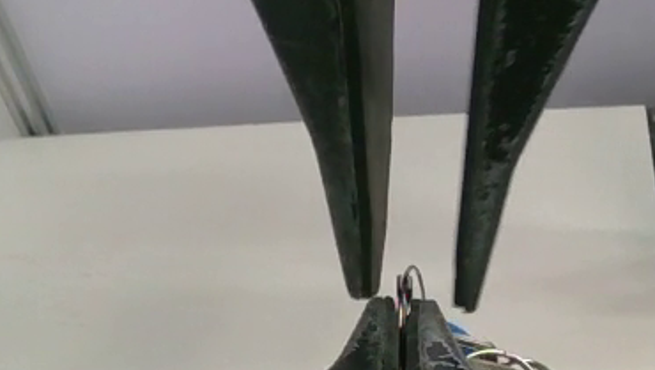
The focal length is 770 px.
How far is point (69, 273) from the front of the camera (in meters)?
0.636

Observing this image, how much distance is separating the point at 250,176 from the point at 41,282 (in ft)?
0.647

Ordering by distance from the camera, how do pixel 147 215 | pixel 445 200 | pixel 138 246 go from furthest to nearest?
pixel 147 215 > pixel 138 246 > pixel 445 200

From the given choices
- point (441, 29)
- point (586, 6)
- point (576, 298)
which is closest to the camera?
point (586, 6)

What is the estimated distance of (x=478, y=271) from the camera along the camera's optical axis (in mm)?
144

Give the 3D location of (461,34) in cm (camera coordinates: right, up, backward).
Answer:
(13.2, 14.7, -74.9)

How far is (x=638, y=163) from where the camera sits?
59.8cm

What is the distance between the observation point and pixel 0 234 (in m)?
0.714

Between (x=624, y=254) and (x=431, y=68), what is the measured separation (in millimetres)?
333

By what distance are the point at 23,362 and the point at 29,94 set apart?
0.452 meters

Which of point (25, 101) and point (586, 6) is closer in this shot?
point (586, 6)

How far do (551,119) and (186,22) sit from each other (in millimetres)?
392

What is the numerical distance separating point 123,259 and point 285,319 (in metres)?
0.178

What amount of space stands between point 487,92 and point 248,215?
548 mm

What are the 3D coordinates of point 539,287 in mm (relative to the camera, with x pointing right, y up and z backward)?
(142, -69, -496)

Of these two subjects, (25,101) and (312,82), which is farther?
(25,101)

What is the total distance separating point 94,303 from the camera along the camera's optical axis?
23.32 inches

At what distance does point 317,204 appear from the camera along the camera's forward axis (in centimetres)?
64.7

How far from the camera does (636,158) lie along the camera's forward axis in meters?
0.605

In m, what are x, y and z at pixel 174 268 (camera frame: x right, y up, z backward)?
(-0.118, -0.066, -0.611)

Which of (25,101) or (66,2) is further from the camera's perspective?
(25,101)

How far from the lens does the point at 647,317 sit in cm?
45.0

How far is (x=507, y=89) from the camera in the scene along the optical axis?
117mm
